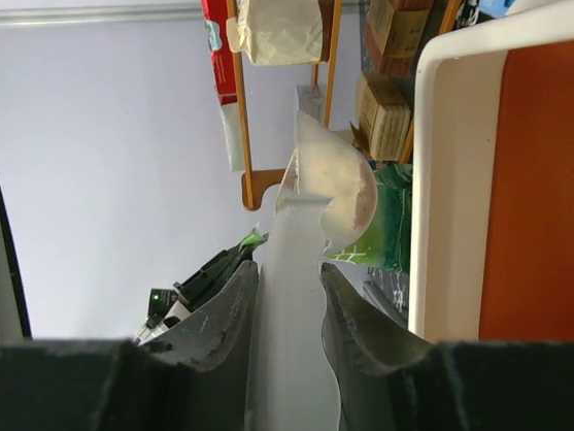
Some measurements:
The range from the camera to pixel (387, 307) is 36.0 inches.
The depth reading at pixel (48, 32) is 37.4 inches.
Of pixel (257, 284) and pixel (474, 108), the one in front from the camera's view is pixel (257, 284).
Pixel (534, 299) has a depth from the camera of 11.7 inches.
